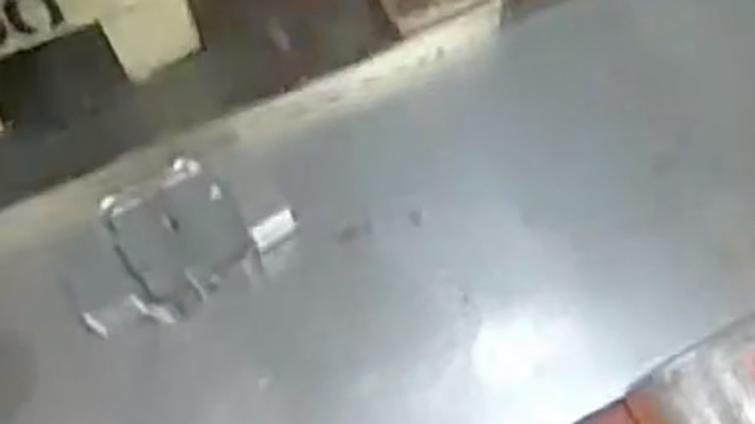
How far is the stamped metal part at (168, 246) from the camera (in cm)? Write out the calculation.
Opposite edges: (75, 306), (288, 203)
True size ≈ 11.3 cm
Apparent size = √((288 - 75)² + (306 - 203)²) = 237 px
Focal length ≈ 1120 px
Depth = focal length × true size / apparent size = 1120 × 11.3 / 237 = 53.4 cm
